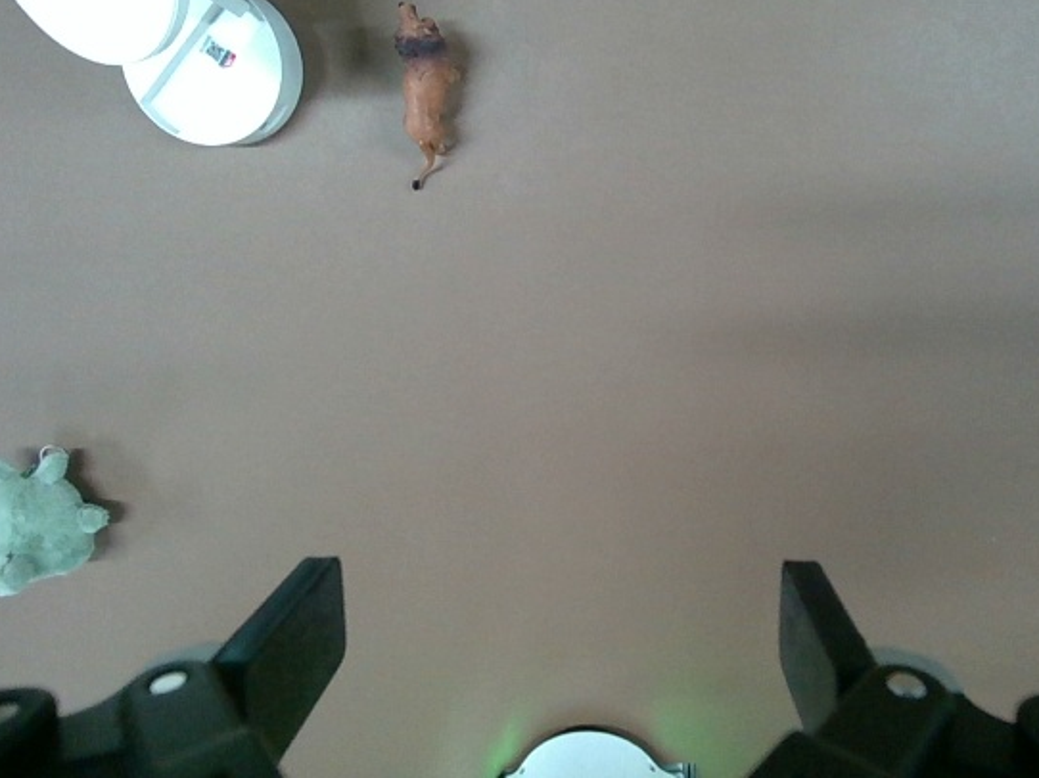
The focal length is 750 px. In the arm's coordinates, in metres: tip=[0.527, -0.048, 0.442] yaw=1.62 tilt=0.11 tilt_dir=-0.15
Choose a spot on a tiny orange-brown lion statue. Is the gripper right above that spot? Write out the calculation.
Tiny orange-brown lion statue: pixel (432, 73)
Going straight down, the gripper lands at: (609, 294)
Error right in the image ≈ -0.117 m
Error up in the image ≈ 0.166 m
Image right, in the arm's axes = (cos(yaw), sin(yaw)) = (cos(1.62), sin(1.62)) = (-0.049, 0.999)
Image up, in the arm's axes = (-sin(yaw), cos(yaw)) = (-0.999, -0.049)
Move = error right × image right + error up × image up = -0.117 × (-0.049, 0.999) + 0.166 × (-0.999, -0.049) = (-0.160, -0.125) m
Target = tip + move = (0.527, -0.048) + (-0.160, -0.125) = (0.367, -0.173) m
Length of the move = √((-0.160)² + (-0.125)²) = 0.203 m
Lined up (within 0.02 m)? 0.203 ≥ 0.02, so no
